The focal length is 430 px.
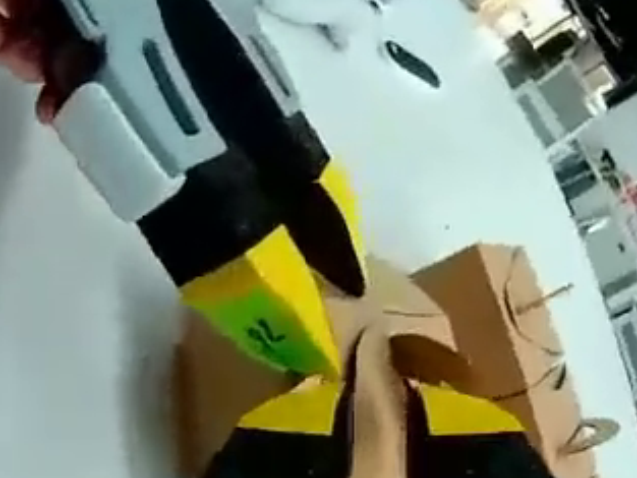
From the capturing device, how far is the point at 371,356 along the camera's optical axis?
0.466ft

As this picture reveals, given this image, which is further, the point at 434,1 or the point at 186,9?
the point at 434,1

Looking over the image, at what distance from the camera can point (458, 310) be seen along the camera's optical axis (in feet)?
0.828

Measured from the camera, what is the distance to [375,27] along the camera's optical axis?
50.8 cm

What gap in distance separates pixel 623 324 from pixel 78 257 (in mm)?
2677

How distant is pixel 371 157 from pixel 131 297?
0.829 ft

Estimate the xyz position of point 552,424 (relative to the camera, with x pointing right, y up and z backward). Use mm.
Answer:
(137, -119, -218)

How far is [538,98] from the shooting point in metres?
2.315

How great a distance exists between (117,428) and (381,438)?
10.5 centimetres

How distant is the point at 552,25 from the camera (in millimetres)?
4015

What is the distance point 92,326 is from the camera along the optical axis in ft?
0.522

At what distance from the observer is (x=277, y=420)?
9.3cm

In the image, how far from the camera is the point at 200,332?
0.612ft

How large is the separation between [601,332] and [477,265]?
2.342ft

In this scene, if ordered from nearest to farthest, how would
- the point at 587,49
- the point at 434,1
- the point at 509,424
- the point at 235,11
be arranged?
the point at 509,424
the point at 235,11
the point at 434,1
the point at 587,49

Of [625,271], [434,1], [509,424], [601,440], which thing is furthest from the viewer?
[625,271]

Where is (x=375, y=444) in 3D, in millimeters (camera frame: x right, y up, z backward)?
(15, -62, -117)

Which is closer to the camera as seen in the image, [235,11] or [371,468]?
[371,468]

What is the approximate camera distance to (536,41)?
417.7 centimetres

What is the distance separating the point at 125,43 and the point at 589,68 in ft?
18.444

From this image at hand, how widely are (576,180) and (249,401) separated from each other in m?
4.380

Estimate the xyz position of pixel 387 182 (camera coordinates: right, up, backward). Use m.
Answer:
(0.061, 0.050, -0.372)

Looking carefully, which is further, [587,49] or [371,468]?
[587,49]
